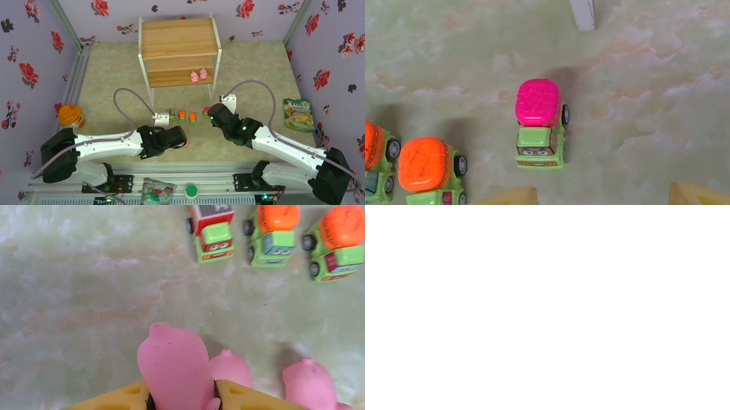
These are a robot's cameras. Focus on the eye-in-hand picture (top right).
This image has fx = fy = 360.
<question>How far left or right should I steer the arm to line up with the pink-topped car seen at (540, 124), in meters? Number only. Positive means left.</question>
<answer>+0.035</answer>
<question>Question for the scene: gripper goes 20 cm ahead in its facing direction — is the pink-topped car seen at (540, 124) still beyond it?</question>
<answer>no</answer>
